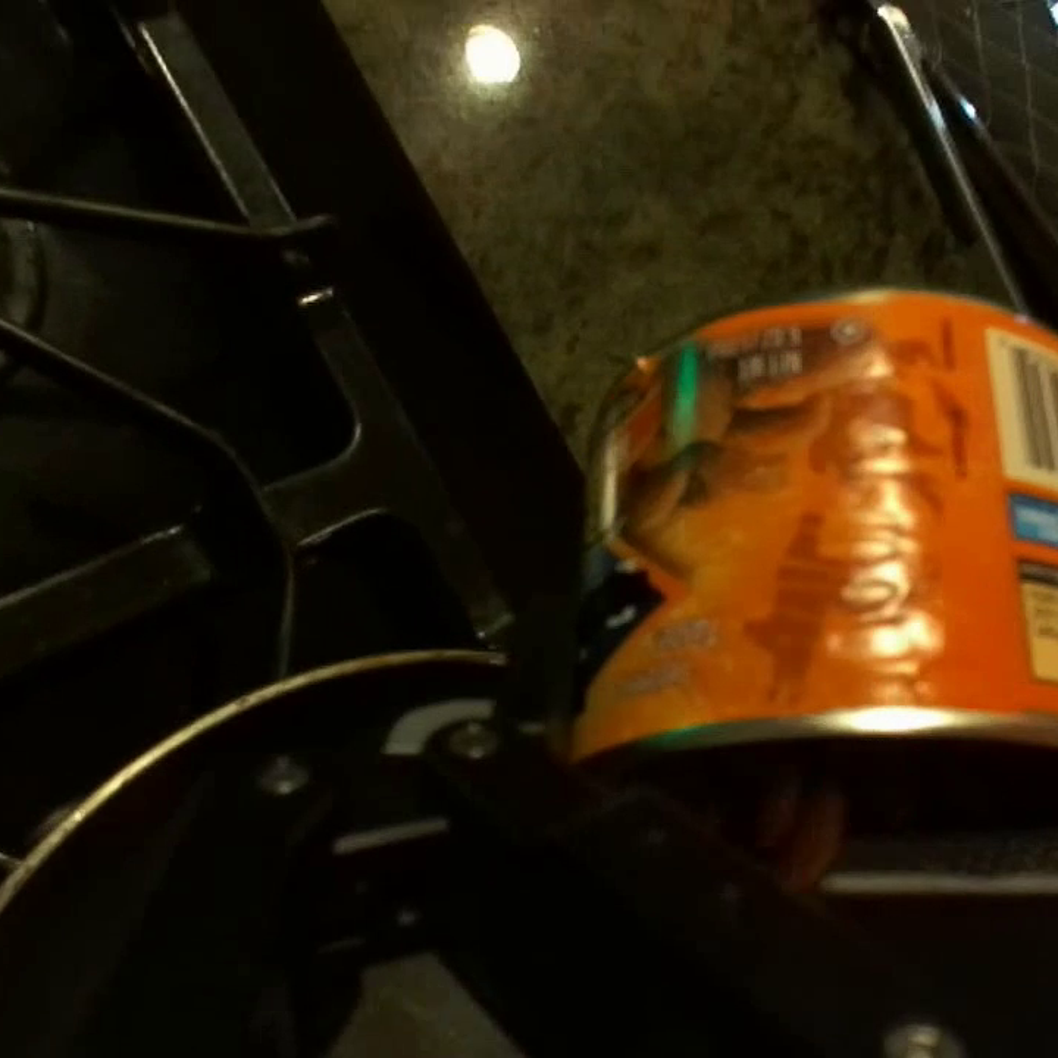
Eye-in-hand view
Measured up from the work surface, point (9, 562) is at two centimetres.
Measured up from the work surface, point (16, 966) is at nine centimetres.
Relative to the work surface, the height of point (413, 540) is three centimetres.
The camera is thirty-two centimetres above the work surface.
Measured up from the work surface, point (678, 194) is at zero centimetres.
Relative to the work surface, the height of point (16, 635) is three centimetres.
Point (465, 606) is three centimetres above the work surface.
